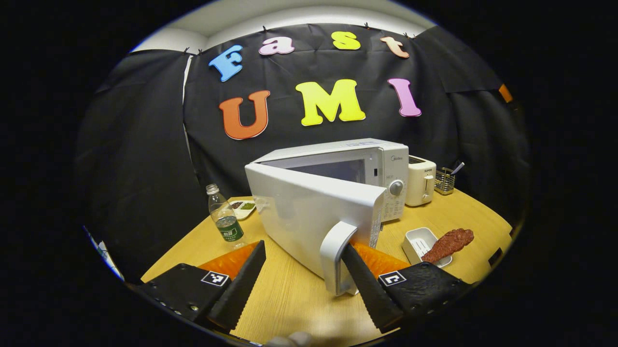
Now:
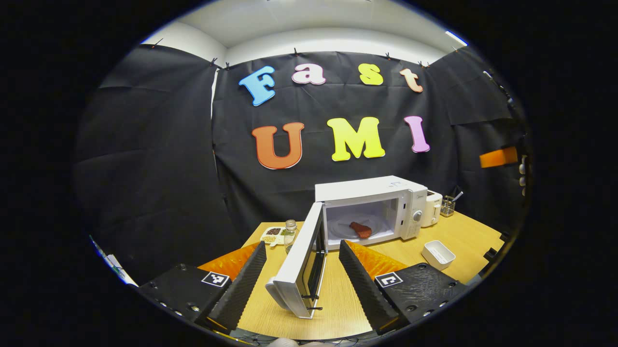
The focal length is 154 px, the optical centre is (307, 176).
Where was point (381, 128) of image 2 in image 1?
[360, 90]
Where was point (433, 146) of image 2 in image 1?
[425, 111]
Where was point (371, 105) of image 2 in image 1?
[347, 68]
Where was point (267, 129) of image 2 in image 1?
[233, 101]
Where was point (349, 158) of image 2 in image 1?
[322, 122]
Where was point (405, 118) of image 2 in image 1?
[389, 80]
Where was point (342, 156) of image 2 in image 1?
[313, 121]
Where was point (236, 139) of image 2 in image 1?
[205, 115]
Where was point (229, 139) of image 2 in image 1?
[199, 116]
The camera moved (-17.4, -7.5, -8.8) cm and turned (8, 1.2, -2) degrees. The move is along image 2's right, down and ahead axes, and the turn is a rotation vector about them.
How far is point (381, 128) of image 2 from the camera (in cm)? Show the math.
Match in image 1: (360, 90)
Lens distortion: too large to triangulate
Estimated depth ≈ 82.4 cm
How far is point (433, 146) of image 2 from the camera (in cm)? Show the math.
Match in image 1: (425, 111)
Lens distortion: too large to triangulate
Estimated depth ≈ 78.9 cm
